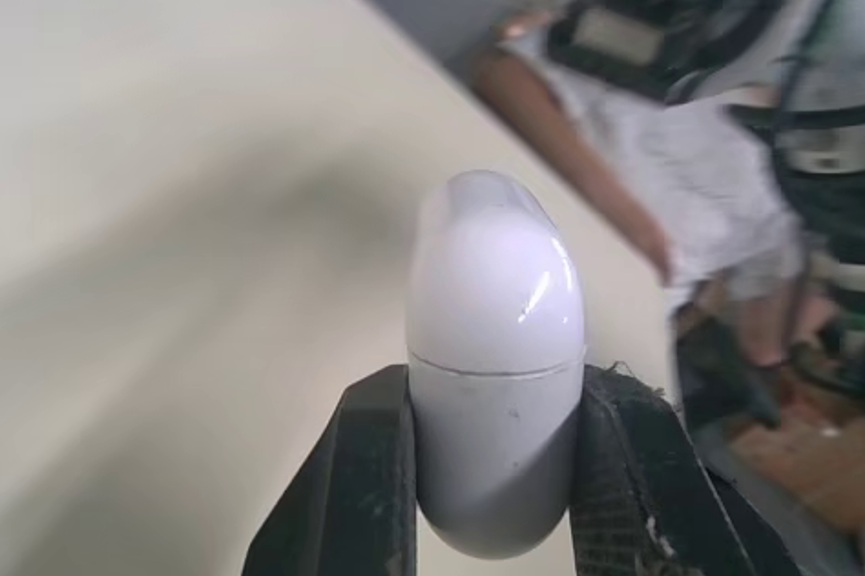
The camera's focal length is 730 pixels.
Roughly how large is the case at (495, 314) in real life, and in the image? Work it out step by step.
True span ≈ 4.8 cm
Opposite edges: (491, 171), (503, 559)
Span in the image = sqrt((503 - 491)^2 + (559 - 171)^2) = 388 px
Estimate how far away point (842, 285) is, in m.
0.28
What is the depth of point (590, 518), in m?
0.08
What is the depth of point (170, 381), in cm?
19.4
